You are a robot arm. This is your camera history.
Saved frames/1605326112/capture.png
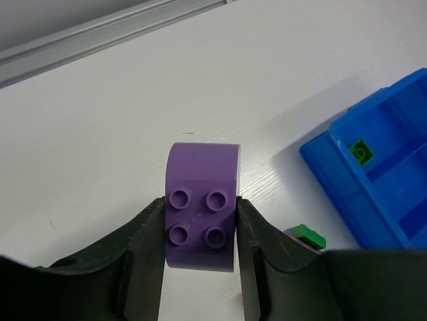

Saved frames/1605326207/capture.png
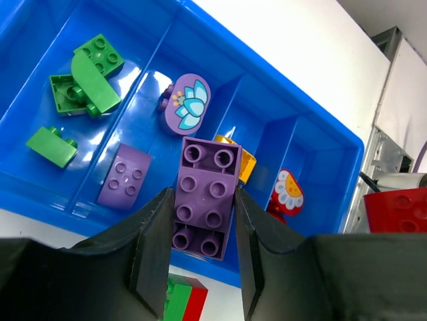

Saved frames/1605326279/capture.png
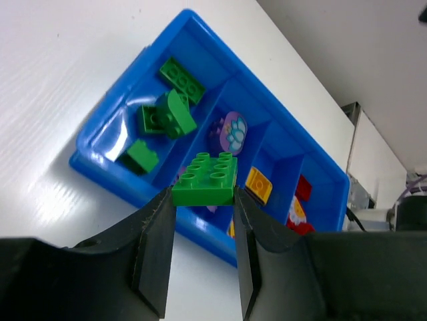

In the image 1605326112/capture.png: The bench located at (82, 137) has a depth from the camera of 14.4 inches.
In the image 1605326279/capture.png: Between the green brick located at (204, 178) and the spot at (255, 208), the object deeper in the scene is the green brick located at (204, 178).
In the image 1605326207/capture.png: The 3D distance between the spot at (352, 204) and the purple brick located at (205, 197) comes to 14.1 inches.
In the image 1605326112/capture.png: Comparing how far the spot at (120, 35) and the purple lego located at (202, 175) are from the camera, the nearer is the purple lego located at (202, 175).
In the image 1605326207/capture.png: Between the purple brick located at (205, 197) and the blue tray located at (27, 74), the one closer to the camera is the purple brick.
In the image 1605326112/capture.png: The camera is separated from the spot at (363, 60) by 19.5 inches.
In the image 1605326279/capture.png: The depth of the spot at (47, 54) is 10.5 inches.
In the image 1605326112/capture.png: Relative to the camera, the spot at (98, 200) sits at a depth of 13.8 inches.
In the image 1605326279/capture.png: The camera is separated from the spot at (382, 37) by 19.8 inches.
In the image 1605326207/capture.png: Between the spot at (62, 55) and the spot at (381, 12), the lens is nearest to the spot at (62, 55).
